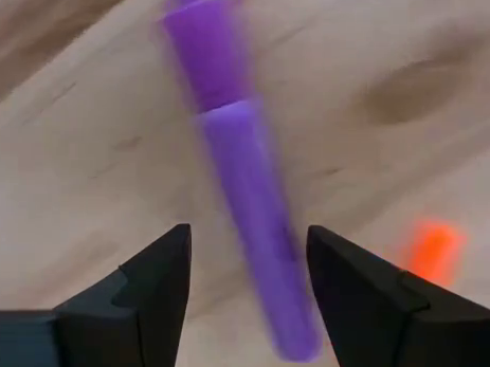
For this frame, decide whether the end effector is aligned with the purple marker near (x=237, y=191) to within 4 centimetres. yes
